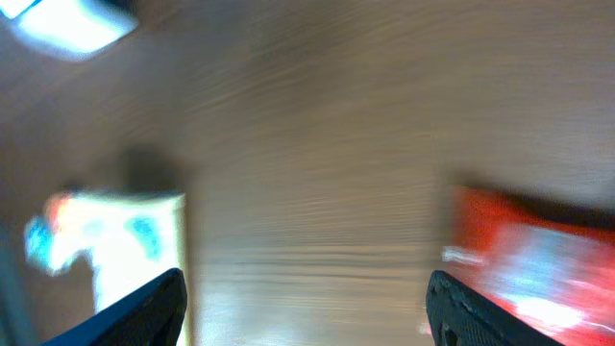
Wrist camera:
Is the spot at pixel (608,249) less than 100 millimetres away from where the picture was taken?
No.
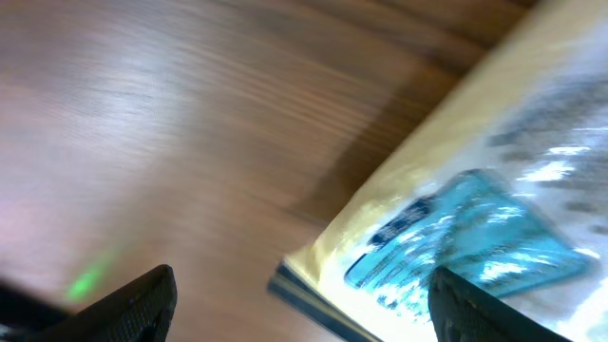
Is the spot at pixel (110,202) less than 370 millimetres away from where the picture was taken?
Yes.
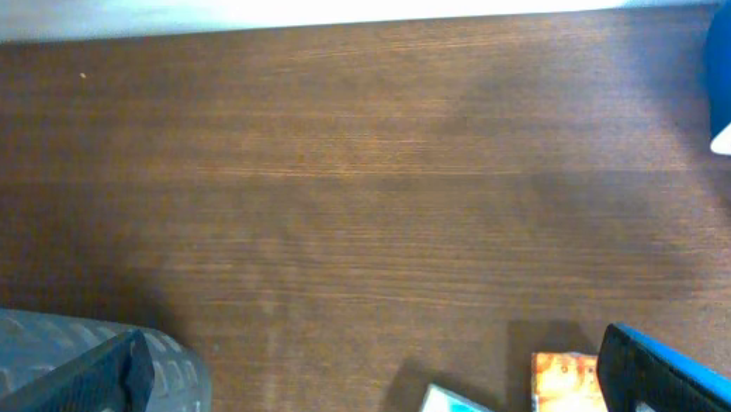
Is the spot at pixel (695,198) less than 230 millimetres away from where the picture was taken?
No.
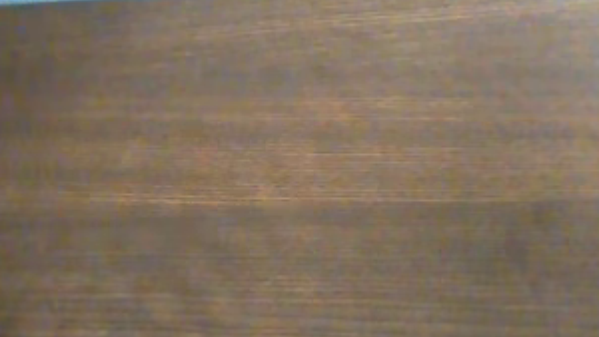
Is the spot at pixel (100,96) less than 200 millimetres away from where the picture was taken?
No.
